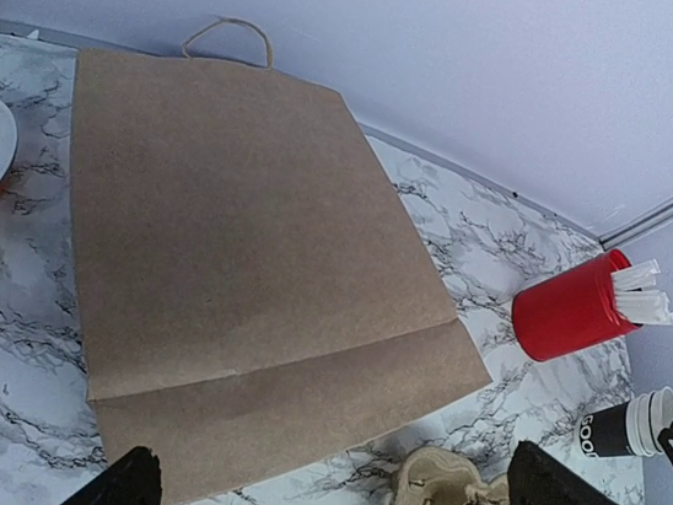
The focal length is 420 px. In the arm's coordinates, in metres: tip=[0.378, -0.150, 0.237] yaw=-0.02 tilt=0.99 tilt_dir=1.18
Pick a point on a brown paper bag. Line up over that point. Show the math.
Brown paper bag: at (270, 326)
Going straight down, the gripper lands at: (224, 459)
Error right in the picture ≈ 0.024 m
Error up in the picture ≈ 0.072 m
Picture right, in the arm's axes = (cos(yaw), sin(yaw)) = (cos(-0.02), sin(-0.02)) = (1.000, -0.020)
Picture up, in the arm's axes = (-sin(yaw), cos(yaw)) = (0.020, 1.000)
Move = error right × picture right + error up × picture up = 0.024 × (1.000, -0.020) + 0.072 × (0.020, 1.000) = (0.025, 0.072) m
Goal = tip + move = (0.378, -0.150) + (0.025, 0.072) = (0.403, -0.078) m
Length of the move = √(0.025² + 0.072²) = 0.076 m
Lined up to begin with (within 0.02 m)? 0.076 ≥ 0.02, so no
